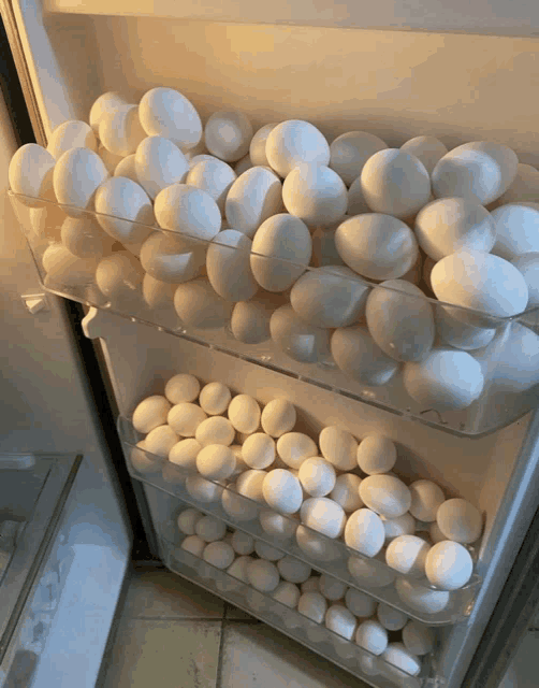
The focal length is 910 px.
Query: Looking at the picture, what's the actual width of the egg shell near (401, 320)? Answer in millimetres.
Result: around 43 mm
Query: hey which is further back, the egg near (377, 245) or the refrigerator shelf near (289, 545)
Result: the refrigerator shelf
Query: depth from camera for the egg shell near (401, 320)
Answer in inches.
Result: around 23.3 in
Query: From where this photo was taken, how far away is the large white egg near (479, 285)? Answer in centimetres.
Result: around 57.3 cm
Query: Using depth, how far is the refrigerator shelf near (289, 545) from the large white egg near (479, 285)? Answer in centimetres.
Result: around 40.8 cm
